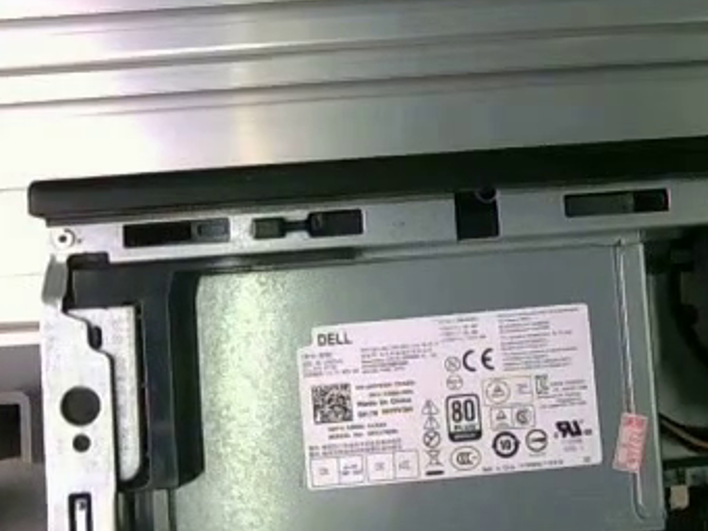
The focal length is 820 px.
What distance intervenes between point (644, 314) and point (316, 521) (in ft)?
0.333

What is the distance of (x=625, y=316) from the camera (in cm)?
20.9

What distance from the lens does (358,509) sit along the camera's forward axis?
0.214 m

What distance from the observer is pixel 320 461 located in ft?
0.709

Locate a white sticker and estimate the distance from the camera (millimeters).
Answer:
(449, 397), 213 millimeters

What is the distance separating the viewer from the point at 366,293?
217 mm

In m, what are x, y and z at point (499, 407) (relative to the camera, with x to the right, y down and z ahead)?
(0.038, 0.037, 0.212)

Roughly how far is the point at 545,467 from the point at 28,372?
0.265m

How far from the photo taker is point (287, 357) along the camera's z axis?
21.9cm

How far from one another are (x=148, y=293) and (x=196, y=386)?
27mm

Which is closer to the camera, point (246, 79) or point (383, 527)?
point (383, 527)

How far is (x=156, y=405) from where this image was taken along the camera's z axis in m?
0.211

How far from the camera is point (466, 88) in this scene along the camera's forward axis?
380 mm

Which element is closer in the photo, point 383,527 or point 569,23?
point 383,527

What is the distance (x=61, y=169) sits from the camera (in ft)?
1.309

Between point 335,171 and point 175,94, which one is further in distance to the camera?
point 175,94

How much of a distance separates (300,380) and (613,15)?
0.831 ft

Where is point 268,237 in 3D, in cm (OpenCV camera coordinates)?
(-2.1, -0.7, 21.2)
